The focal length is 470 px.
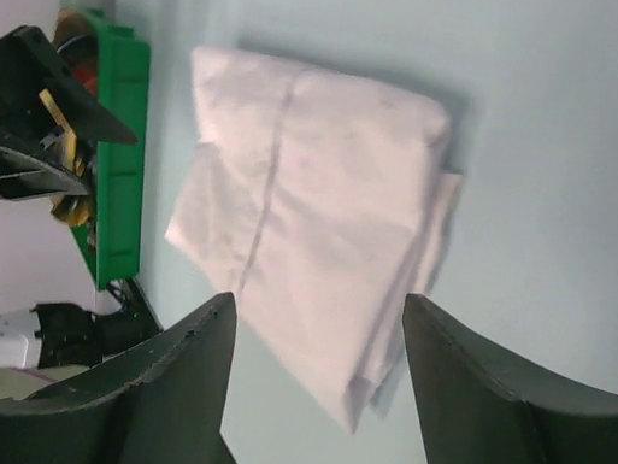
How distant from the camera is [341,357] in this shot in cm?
30.2

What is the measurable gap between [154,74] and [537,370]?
606mm

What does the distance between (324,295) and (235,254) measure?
0.11 m

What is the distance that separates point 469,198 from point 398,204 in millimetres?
42

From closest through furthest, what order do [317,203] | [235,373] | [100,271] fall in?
[317,203] < [235,373] < [100,271]

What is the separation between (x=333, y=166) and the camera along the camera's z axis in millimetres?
303

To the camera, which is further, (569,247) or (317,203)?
(317,203)

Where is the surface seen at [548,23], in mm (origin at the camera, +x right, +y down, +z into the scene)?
(104, -90, 202)

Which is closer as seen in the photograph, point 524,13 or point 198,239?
point 524,13

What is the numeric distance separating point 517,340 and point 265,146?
21.7cm

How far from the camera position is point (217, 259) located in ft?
1.36

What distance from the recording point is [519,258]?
0.22 meters

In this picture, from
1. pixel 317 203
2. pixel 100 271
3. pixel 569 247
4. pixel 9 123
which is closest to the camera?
pixel 569 247

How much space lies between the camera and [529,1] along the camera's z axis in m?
0.21

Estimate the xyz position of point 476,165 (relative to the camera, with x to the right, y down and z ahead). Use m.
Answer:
(0.084, -0.033, 0.236)

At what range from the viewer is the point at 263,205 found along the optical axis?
1.191 ft

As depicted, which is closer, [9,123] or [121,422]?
[121,422]

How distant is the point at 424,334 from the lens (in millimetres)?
118

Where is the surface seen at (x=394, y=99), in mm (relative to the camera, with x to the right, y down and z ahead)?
(47, -72, 256)

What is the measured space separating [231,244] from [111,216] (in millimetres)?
333

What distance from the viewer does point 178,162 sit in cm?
55.8

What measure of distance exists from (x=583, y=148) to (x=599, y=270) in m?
0.05

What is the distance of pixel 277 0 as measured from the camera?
0.37 metres
